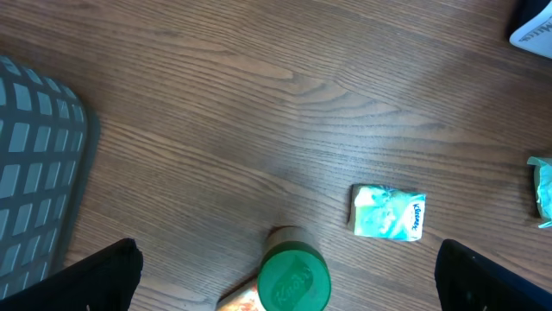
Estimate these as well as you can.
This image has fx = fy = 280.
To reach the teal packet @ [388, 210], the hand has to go right.
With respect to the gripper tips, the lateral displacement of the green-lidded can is 16 millimeters to the right.
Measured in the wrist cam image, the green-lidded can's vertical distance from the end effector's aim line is 129 millimeters down.
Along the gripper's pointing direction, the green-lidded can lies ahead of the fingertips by 97 millimeters.
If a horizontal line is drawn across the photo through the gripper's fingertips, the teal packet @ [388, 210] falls above it.
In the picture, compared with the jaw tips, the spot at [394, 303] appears lower.
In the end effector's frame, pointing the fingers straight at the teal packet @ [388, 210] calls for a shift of 118 millimeters to the right and 108 millimeters down.
